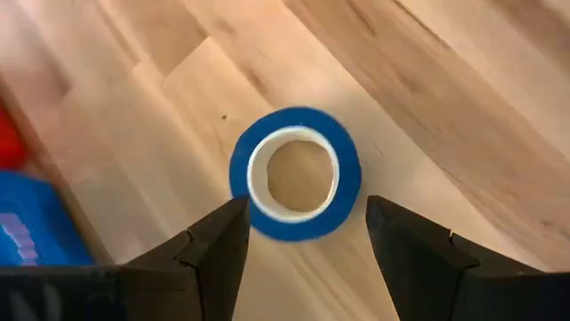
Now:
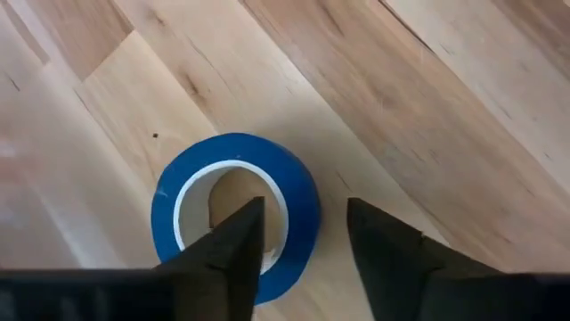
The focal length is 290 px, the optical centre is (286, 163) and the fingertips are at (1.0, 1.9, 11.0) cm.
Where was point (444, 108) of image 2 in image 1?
[461, 92]
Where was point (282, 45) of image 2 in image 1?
[327, 44]
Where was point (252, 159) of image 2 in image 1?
[311, 125]
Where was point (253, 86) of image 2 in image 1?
[304, 76]
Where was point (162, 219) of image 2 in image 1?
[238, 175]
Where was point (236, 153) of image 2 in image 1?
[299, 121]
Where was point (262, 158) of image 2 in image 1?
[318, 124]
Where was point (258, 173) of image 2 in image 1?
[315, 137]
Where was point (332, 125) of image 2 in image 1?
[368, 105]
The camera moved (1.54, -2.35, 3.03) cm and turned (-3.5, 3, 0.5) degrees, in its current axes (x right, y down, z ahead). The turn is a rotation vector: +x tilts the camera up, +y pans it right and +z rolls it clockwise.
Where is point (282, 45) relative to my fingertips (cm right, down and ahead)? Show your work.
In image 1: (327, 44)
Lens distortion: small
Corrected for the turn = (327, 44) rotated by (3.5, -3, -0.5) degrees = (311, 23)
Disparity in x = 311 − 282 = 29 px
Pixels from centre = 311 − 286 = 25 px
Depth = (focal length × move right − pixels from centre × move ahead) ÷ disparity = (290 × 1.54 − 25 × 3.03) ÷ 29 = (446.6 − 75.75) ÷ 29 = 370.85 ÷ 29 = 12.8 cm
Right of the camera = (x − centre x) × depth ÷ focal length = (282 − 286) × 12.8 ÷ 290 = -0.2 cm
Down from the camera = (y − centre y) × depth ÷ focal length = (45 − 163) × 12.8 ÷ 290 = -5.2 cm
Offset = (right, down, depth) − fingertips = (-0.2, -5.2, 12.8) − (1.0, 1.9, 11.0) = (-1.2, -7.1, 1.8) cm
Between the fingers? no
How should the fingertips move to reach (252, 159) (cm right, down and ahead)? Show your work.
In image 1: (311, 125)
Lens distortion: small
Corrected for the turn = (311, 125) rotated by (3.5, -3, -0.5) degrees = (296, 107)
Disparity in y = 107 − 159 = -52 px
Pixels from centre = 107 − 163 = -56 px
Depth = (focal length × move down − pixels from centre × move ahead) ÷ disparity = (290 × (-2.35) − (-56) × 3.03) ÷ (-52) = (-681.5 − (-169.68)) ÷ (-52) = -511.82 ÷ (-52) = 9.8 cm
Right of the camera = (x − centre x) × depth ÷ focal length = (252 − 286) × 9.8 ÷ 290 = -1.1 cm
Down from the camera = (y − centre y) × depth ÷ focal length = (159 − 163) × 9.8 ÷ 290 = -0.1 cm
Offset = (right, down, depth) − fingertips = (-1.1, -0.1, 9.8) − (1.0, 1.9, 11.0) = (-2.1, -2.0, -1.2) cm
Between the fingers? no
